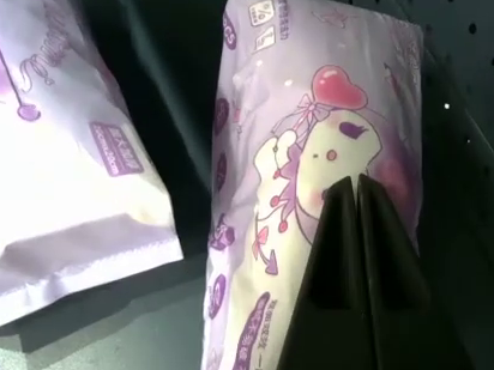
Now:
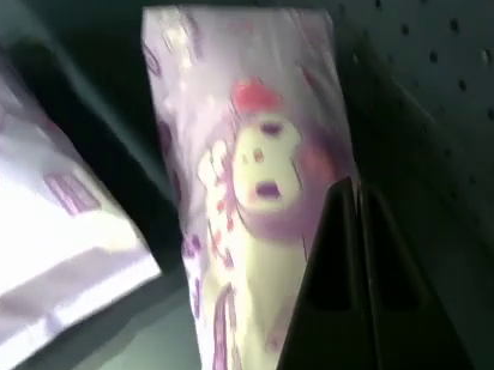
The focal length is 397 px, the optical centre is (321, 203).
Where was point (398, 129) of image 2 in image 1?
[457, 166]
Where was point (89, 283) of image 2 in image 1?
[106, 252]
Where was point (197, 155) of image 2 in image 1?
[258, 140]
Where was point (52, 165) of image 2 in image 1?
[101, 114]
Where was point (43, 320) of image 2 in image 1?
[46, 282]
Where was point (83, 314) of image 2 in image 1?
[89, 284]
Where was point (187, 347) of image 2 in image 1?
[187, 346]
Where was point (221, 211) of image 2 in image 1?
[274, 207]
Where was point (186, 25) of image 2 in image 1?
[276, 3]
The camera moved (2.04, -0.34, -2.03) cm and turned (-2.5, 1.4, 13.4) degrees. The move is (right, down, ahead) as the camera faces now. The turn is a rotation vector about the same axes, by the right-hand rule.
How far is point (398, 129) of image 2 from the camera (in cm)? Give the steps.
In image 1: (457, 166)
Lens distortion: small
Corrected for the turn = (457, 166) rotated by (2.5, -1.4, -13.4) degrees = (433, 120)
Shift in x = 433 - 398 = 35 px
Pixels from centre = 433 - 321 = 112 px
Depth = (focal length · move right - pixels from centre · move ahead) / shift = (397 · 2.04 - 112 · (-2.03)) / 35 = (809.88 - (-227.36)) / 35 = 1037.24 / 35 = 29.6 cm
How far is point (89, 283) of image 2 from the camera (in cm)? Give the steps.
In image 1: (106, 252)
Lens distortion: small
Corrected for the turn = (106, 252) rotated by (2.5, -1.4, -13.4) degrees = (110, 285)
Shift in x = 110 - 89 = 21 px
Pixels from centre = 110 - 321 = -211 px
Depth = (focal length · move right - pixels from centre · move ahead) / shift = (397 · 2.04 - (-211) · (-2.03)) / 21 = (809.88 - 428.33) / 21 = 381.55 / 21 = 18.2 cm
